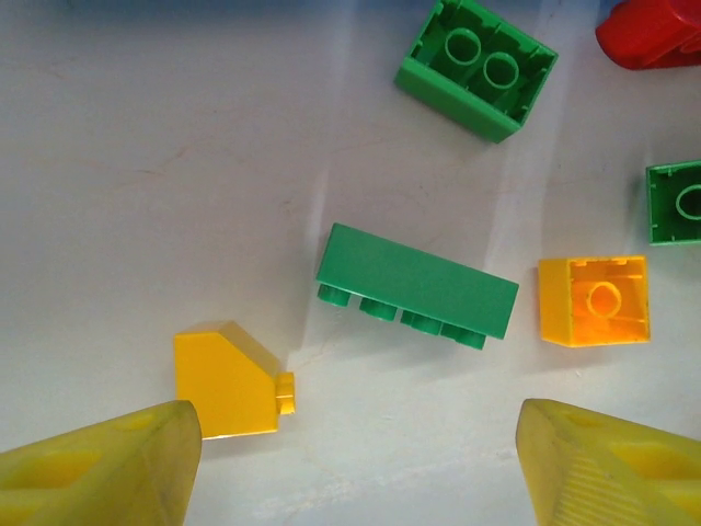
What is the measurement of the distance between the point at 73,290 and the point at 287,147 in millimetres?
92

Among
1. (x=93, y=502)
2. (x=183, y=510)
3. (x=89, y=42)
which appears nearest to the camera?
(x=93, y=502)

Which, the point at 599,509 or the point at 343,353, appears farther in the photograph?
the point at 343,353

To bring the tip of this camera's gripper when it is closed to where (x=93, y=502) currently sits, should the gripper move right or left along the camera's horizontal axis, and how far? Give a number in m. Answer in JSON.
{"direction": "left", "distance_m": 0.037}

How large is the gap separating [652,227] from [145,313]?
0.642ft

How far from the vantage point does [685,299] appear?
7.11 inches

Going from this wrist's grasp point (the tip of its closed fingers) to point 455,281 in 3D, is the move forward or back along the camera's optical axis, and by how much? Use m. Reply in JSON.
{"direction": "forward", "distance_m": 0.042}

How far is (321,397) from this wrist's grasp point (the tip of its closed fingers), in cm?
6.9

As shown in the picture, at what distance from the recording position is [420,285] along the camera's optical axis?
134 millimetres

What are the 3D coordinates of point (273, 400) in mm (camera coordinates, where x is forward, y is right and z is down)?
(128, -23, 41)

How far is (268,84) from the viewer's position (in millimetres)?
162

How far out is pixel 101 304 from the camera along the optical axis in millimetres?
152

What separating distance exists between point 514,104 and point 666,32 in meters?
0.060

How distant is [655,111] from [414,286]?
0.461 ft

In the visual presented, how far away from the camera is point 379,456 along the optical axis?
0.531 feet

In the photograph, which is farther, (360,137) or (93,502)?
(360,137)

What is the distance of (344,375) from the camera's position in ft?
0.529

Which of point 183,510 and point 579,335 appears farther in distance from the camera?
point 579,335

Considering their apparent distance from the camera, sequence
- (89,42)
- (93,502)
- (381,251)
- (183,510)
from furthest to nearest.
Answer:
(89,42) → (381,251) → (183,510) → (93,502)

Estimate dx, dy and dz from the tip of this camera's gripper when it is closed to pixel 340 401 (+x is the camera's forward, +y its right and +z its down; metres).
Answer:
(0.067, -0.006, 0.017)

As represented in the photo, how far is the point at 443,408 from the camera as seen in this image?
6.52 inches

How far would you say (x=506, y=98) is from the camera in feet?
0.533

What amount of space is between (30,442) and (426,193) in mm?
167

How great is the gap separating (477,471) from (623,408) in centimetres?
6.7

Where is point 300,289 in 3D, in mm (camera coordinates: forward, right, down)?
(161, -19, 10)

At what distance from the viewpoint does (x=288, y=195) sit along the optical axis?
16.1 centimetres

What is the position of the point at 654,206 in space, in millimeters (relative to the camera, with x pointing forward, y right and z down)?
(169, 120, -22)
